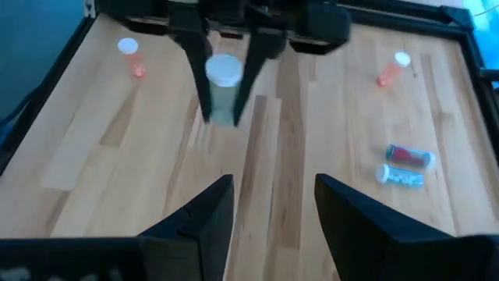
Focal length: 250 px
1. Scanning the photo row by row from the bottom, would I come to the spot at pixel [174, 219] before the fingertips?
yes
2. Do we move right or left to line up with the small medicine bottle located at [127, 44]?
left
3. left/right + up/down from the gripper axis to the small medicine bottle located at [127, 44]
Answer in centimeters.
left: 19.8; up: 5.9
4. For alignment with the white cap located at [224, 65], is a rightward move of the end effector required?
no
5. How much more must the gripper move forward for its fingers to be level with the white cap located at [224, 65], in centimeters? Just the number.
9.0
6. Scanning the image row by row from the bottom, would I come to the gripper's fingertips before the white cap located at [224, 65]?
yes
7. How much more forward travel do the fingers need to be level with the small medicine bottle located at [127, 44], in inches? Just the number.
11.7
